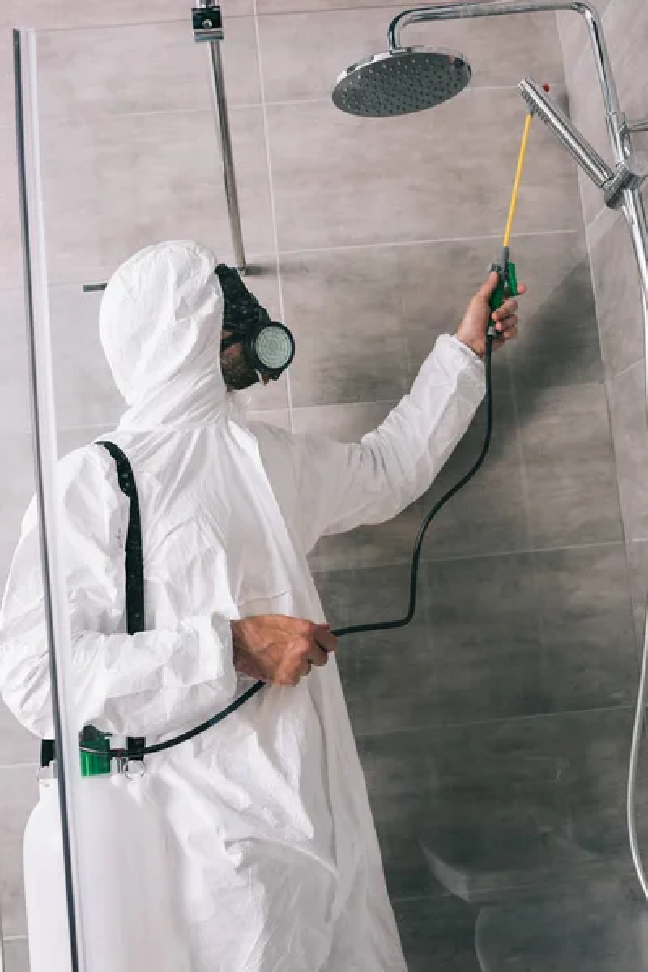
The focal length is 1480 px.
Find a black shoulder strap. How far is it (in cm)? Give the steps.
Location: (132, 577)
Opposite edges: (44, 765), (125, 454)
Span in pixels = √((125 − 44)² + (765 − 454)²) = 321 px
Real span ≈ 46.1 cm
Distance = focal length × real span / span in pixels = 1480 × 46.1 / 321 = 212.5 cm
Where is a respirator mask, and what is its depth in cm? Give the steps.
Location: (253, 328)
Opposite edges: (216, 268), (281, 375)
Span in pixels = √((281 − 216)² + (375 − 268)²) = 125 px
Real span ≈ 19.3 cm
Distance = focal length × real span / span in pixels = 1480 × 19.3 / 125 = 228.5 cm
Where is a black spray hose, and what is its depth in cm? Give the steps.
Location: (344, 629)
Opposite edges: (127, 758), (490, 444)
Span in pixels = √((490 − 127)² + (758 − 444)²) = 480 px
Real span ≈ 76.0 cm
Distance = focal length × real span / span in pixels = 1480 × 76.0 / 480 = 234.3 cm
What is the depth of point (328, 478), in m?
2.368
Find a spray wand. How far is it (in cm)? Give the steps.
Location: (503, 256)
Opposite edges: (493, 334), (545, 85)
Span in pixels = √((545 − 493)² + (334 − 85)²) = 254 px
Real span ≈ 41.1 cm
Distance = focal length × real span / span in pixels = 1480 × 41.1 / 254 = 239.5 cm
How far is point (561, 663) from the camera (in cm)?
236.6
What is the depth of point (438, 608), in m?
2.365
